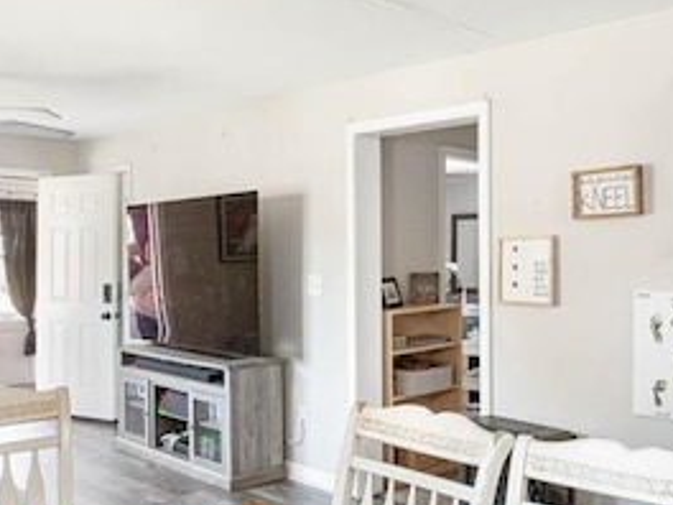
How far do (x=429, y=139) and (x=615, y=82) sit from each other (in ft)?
7.20

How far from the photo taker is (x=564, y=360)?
340 cm

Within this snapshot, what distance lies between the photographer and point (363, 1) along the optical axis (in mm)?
3103

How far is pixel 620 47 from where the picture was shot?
10.5ft

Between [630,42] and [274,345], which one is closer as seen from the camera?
[630,42]

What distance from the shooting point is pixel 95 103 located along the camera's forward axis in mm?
5255

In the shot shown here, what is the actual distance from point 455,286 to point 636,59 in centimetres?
398

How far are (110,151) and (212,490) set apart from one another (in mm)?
3126

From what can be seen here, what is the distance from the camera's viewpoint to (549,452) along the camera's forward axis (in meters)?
1.52

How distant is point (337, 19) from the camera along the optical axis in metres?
3.34

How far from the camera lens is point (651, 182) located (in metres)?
3.09

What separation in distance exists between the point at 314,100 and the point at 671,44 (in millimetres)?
2187

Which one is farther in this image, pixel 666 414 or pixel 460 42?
pixel 460 42

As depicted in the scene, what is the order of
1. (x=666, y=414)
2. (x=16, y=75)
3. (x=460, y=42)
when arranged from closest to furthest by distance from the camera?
(x=666, y=414) < (x=460, y=42) < (x=16, y=75)

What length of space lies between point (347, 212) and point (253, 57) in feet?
3.27

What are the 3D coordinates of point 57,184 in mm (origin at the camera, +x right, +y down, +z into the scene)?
(-2176, -529, 6578)

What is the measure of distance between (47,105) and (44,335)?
84.0 inches

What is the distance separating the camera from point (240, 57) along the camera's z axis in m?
4.02

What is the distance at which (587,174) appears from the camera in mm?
3289

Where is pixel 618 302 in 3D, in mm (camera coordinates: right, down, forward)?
(1162, 204, 3203)

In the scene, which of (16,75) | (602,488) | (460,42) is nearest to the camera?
(602,488)

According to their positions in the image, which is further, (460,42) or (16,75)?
(16,75)

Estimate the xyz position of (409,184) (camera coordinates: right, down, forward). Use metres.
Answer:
(0.49, -0.44, 5.24)
